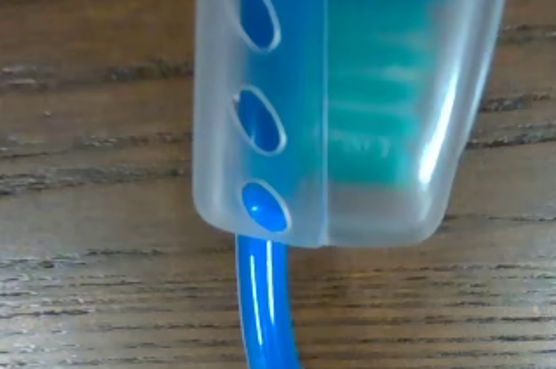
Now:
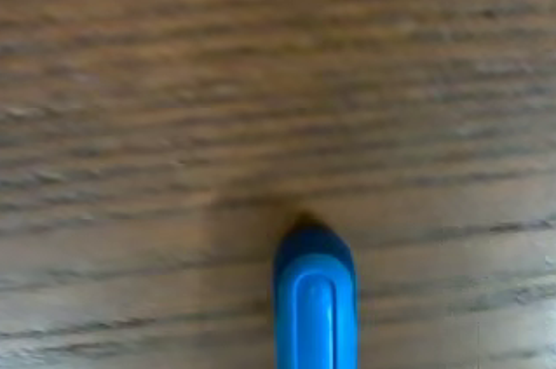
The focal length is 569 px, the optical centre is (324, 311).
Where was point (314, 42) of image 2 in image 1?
out of view
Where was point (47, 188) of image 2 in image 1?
out of view
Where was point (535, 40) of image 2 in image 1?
out of view
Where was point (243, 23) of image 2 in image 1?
out of view
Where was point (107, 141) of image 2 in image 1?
out of view
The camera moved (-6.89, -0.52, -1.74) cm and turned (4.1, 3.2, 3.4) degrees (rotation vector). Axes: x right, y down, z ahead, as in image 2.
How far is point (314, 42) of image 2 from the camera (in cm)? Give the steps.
Match in image 1: out of view, so can't triangulate
Depth by eye ≈ 6.2 cm
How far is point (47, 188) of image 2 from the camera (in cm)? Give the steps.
Match in image 1: out of view, so can't triangulate
Depth by eye ≈ 6.7 cm
